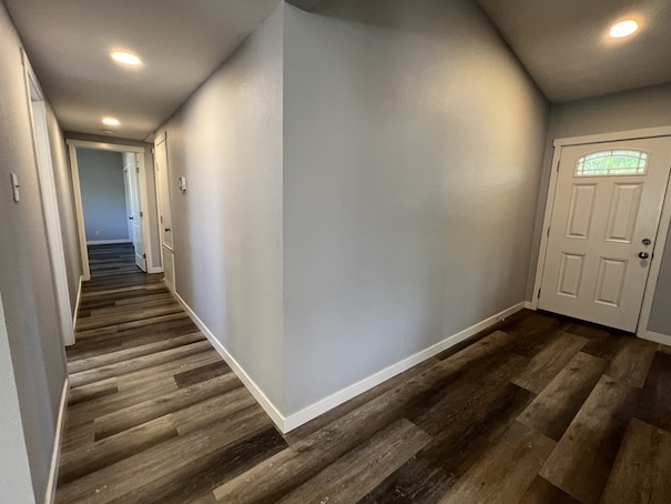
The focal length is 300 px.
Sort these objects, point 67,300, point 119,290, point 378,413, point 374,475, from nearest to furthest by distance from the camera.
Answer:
1. point 374,475
2. point 378,413
3. point 67,300
4. point 119,290

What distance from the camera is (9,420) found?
38.9 inches

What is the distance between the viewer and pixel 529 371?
95.4 inches

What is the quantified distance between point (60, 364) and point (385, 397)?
213cm

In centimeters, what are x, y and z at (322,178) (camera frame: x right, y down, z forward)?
(-7, -40, 165)

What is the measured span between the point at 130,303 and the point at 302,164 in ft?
11.2

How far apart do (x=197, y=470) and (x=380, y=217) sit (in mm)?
1706

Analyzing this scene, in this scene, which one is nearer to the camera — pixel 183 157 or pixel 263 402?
pixel 263 402

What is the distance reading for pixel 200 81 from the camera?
2408mm

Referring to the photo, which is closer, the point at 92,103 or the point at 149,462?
the point at 149,462

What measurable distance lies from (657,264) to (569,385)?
1753 millimetres

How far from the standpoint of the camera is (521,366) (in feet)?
8.13

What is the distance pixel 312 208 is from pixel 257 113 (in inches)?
24.6

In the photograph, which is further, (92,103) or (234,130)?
(92,103)

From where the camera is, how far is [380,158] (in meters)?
1.89

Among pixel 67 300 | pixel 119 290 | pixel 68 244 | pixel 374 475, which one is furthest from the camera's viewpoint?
pixel 119 290

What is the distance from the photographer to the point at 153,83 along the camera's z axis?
246 centimetres

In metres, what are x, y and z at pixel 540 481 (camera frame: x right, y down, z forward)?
(1.01, 1.12, 1.48)

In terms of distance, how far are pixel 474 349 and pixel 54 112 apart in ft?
16.1

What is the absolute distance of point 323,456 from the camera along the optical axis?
1.60 meters

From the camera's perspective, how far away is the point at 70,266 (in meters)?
3.34

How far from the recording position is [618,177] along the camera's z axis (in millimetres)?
3097

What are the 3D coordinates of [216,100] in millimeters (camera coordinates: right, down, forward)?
(-872, -1114, 2217)
